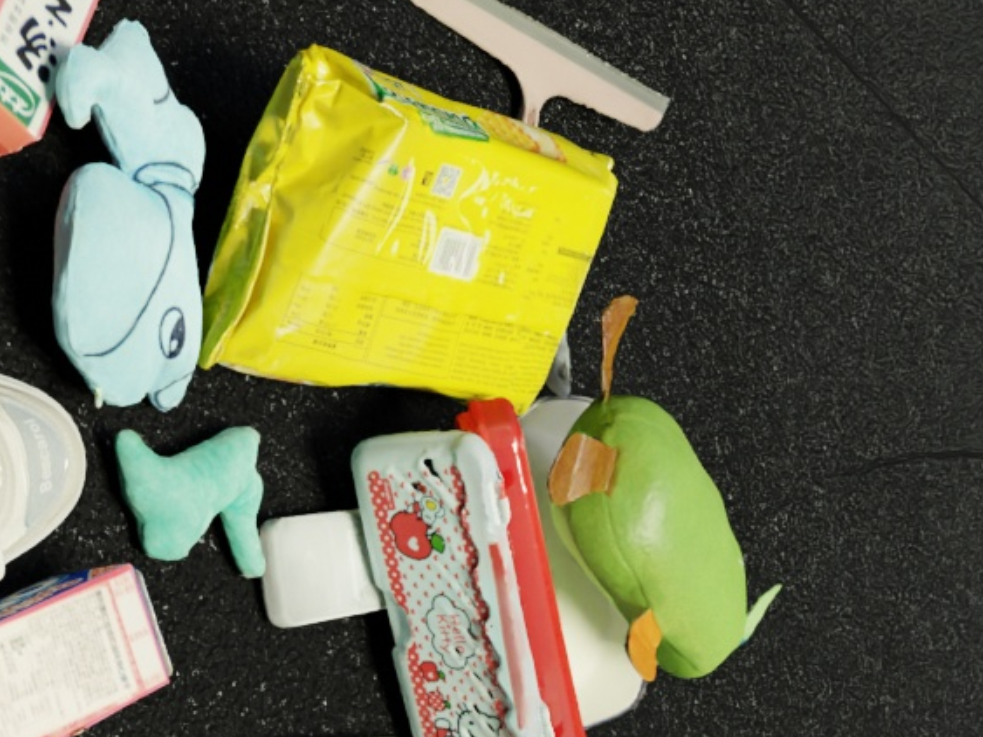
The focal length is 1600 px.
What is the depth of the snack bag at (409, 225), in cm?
81.6
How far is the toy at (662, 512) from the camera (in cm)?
94.0
